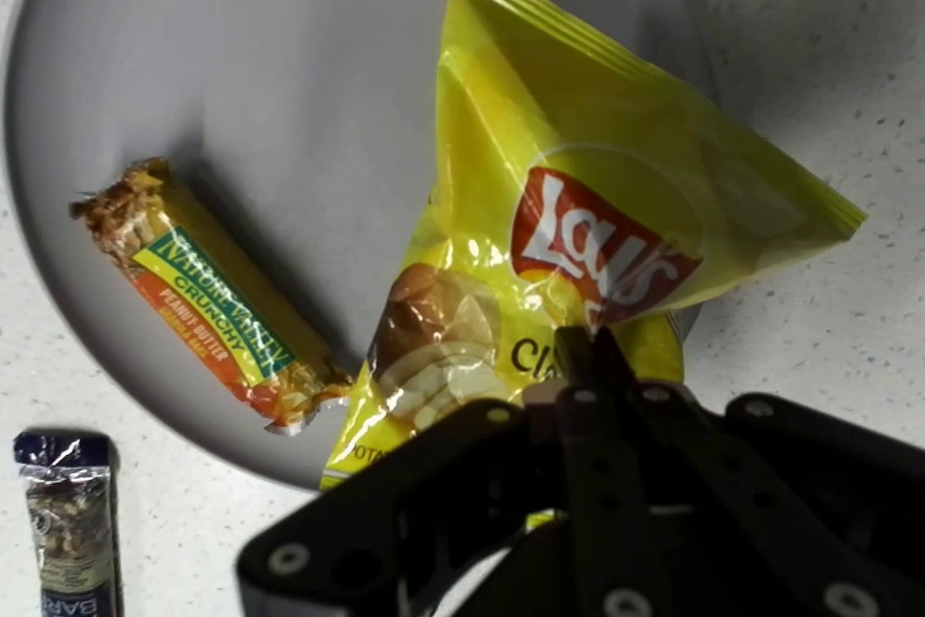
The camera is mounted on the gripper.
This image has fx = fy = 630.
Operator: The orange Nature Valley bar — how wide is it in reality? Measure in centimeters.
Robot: ~4.1 centimeters
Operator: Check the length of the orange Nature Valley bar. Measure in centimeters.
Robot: ~11.7 centimeters
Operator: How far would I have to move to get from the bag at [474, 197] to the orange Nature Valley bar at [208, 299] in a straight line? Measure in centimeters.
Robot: ~12.8 centimeters
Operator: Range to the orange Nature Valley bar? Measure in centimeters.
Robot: ~23.6 centimeters
